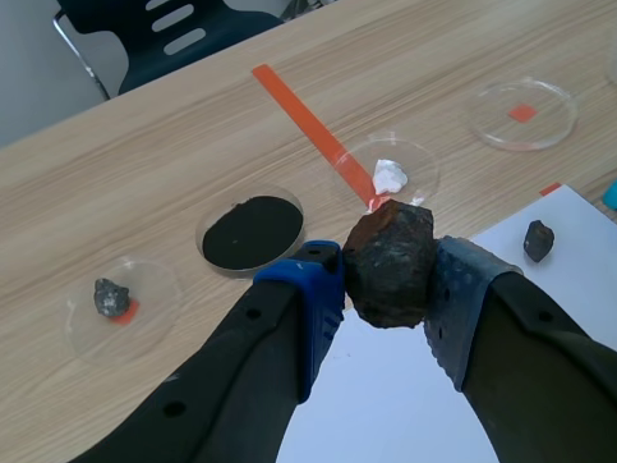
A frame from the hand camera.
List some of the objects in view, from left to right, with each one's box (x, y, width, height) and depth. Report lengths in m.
1. clear petri dish: [64, 257, 117, 109]; 0.386 m
2. small dark stone: [95, 279, 35, 38]; 0.366 m
3. clear petri dish: [195, 184, 109, 94]; 0.406 m
4. orange tape strip: [252, 65, 127, 145]; 0.455 m
5. clear petri dish: [337, 132, 104, 79]; 0.425 m
6. white rock: [373, 159, 36, 37]; 0.404 m
7. clear petri dish: [470, 78, 107, 73]; 0.443 m
8. small dark stone: [524, 220, 30, 42]; 0.344 m

